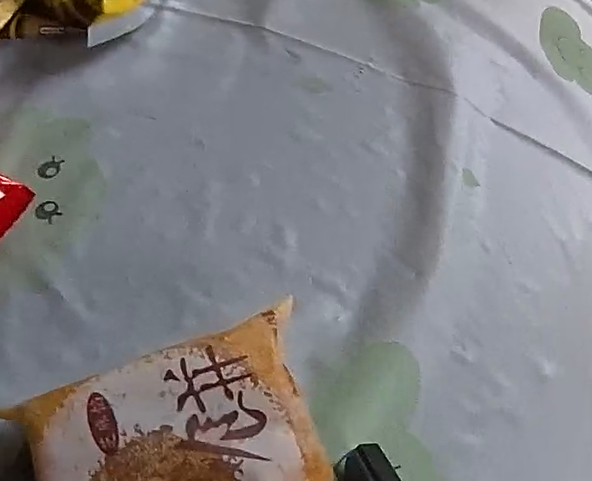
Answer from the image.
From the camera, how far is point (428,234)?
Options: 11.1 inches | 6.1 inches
6.1 inches
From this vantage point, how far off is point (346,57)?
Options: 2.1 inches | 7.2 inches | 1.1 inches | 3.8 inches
7.2 inches
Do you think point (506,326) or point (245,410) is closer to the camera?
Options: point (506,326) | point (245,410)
point (245,410)
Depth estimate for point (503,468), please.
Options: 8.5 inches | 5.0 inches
5.0 inches
